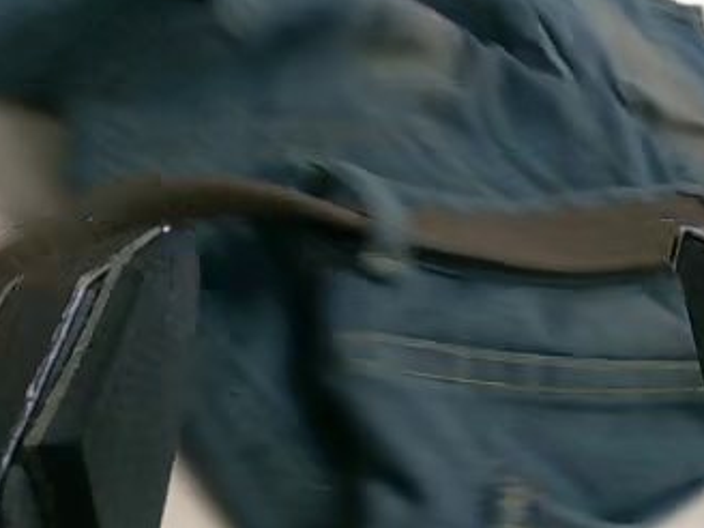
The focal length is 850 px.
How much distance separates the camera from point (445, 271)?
0.217 meters

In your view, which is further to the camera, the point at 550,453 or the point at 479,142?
the point at 479,142

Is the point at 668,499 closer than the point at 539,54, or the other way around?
the point at 668,499

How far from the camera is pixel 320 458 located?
178mm

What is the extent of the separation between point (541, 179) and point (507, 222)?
78 millimetres

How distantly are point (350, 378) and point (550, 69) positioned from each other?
0.715ft

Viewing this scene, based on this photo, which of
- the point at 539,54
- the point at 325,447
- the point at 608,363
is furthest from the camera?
the point at 539,54

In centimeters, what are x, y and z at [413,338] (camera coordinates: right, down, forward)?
(1.4, 1.7, 19.9)

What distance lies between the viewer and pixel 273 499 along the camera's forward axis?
17.1 centimetres

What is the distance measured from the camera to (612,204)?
25.8 centimetres

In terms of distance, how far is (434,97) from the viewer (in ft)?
0.978

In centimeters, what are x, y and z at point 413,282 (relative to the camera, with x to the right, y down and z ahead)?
(1.5, 0.4, 20.8)

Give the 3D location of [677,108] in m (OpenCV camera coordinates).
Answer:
(0.156, -0.075, 0.402)

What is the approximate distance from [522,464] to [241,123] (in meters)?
0.113

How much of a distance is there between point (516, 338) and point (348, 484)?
6.9 centimetres

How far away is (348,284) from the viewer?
0.196 m

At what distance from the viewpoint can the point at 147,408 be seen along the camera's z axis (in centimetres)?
7.7

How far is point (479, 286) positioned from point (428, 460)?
5.7 centimetres

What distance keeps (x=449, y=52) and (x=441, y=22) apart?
12 millimetres

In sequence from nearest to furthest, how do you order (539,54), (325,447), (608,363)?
(325,447) < (608,363) < (539,54)

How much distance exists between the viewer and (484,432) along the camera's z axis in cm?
19.7

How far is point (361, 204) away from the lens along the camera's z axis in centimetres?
19.7

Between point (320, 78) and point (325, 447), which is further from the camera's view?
point (320, 78)
